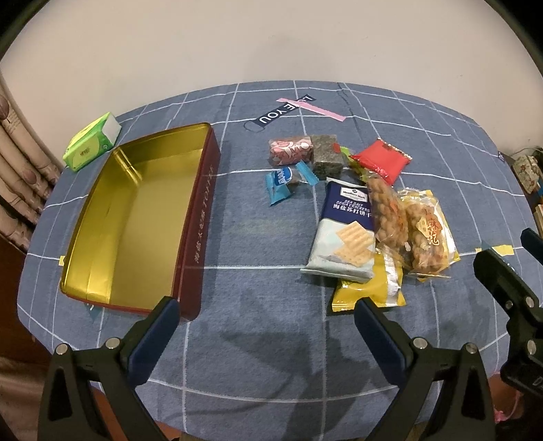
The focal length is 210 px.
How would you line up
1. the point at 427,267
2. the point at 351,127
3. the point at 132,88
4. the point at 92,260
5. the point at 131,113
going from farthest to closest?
the point at 131,113
the point at 132,88
the point at 351,127
the point at 92,260
the point at 427,267

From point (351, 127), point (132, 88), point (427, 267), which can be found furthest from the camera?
point (132, 88)

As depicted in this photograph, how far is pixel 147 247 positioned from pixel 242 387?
18.1cm

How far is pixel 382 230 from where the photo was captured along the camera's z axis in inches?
6.65

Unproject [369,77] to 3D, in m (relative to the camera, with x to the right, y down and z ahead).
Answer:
(0.230, -0.341, 0.374)

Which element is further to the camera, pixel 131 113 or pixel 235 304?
pixel 131 113

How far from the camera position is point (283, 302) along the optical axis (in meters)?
0.177

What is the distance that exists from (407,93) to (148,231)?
62.2cm

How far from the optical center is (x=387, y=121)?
31.2cm

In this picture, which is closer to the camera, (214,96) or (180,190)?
(180,190)

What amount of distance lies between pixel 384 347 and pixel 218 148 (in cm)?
28.2

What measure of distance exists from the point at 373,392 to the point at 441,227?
0.564ft

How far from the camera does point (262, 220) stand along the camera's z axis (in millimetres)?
223

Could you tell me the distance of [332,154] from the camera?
0.232m

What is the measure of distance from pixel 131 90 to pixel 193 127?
14.51 inches

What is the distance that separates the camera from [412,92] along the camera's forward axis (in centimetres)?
37.7

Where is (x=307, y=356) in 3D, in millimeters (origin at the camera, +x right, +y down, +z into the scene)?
(32, 114, 150)

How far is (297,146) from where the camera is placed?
0.237m

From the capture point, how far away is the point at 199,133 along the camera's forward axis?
0.262m

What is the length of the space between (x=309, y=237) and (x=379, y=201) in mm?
78

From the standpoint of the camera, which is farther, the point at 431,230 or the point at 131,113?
the point at 131,113

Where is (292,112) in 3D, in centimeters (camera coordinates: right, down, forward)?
(3.7, -18.4, 32.7)

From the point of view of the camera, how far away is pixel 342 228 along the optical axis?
0.589 ft
